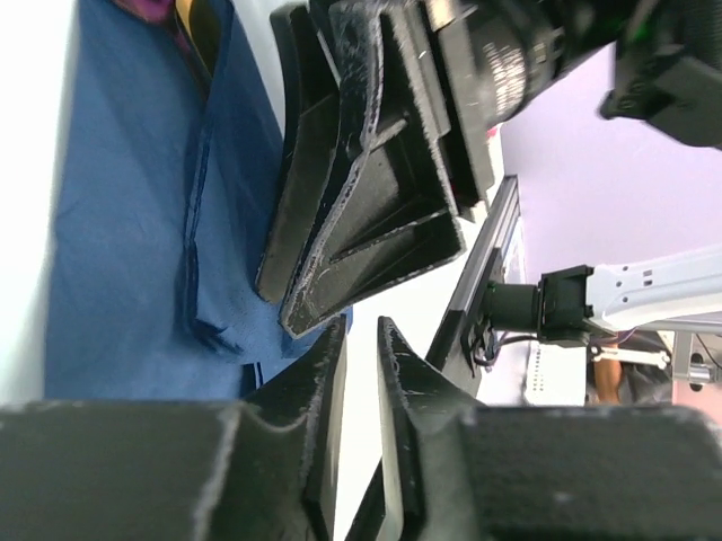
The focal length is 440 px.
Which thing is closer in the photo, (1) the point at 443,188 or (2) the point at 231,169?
(1) the point at 443,188

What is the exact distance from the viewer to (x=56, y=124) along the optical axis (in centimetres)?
13.3

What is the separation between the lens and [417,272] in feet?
0.620

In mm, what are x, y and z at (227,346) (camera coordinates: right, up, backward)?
(-59, -31, -189)

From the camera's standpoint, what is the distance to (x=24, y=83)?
12.5 cm

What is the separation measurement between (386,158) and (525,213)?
71.6cm

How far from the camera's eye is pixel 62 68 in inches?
5.28

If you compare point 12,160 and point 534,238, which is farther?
point 534,238

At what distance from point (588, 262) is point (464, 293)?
17.13 inches

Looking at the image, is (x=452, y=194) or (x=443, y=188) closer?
(x=443, y=188)

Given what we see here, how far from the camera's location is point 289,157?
0.618ft

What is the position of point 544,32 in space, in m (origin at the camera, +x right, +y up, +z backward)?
(0.072, 0.097, -0.174)

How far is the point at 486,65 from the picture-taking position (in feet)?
0.547

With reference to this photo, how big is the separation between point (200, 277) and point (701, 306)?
430mm

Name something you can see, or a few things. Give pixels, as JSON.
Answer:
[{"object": "spoon", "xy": [146, 10]}]

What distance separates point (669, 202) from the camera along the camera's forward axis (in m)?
0.710

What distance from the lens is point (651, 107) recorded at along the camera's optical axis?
186 mm

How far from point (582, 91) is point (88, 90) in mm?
712
